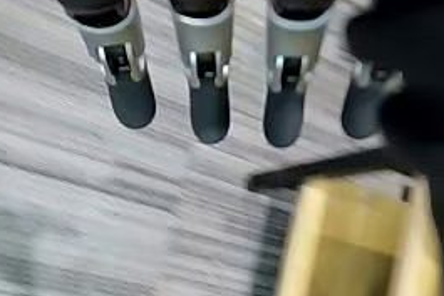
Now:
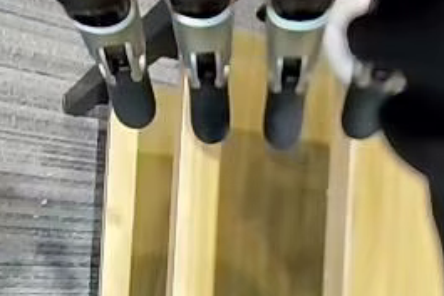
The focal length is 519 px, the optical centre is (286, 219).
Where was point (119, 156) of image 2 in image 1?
[302, 236]
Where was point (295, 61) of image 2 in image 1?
on the gripper
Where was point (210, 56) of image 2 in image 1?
on the gripper
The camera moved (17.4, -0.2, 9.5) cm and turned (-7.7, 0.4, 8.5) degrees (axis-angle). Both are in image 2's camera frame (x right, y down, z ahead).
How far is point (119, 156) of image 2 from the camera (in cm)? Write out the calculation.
In image 1: (302, 236)
Lens distortion: small
With the camera's turn undone = (302, 236) rotated by (7.7, -0.4, -8.5) degrees = (296, 164)
Shift in x = 296 - 119 = 177 px
Pixels from centre = 296 - 286 = 10 px
Depth = (focal length * move right - pixels from centre * move ahead) / shift = (519 * 17.4 - 10 * 9.5) / 177 = (9030.6 - 95) / 177 = 8935.6 / 177 = 50.5 cm
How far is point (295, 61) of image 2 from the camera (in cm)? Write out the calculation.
In image 1: it moves with the camera, so can't triangulate
Depth ≈ 13.5 cm
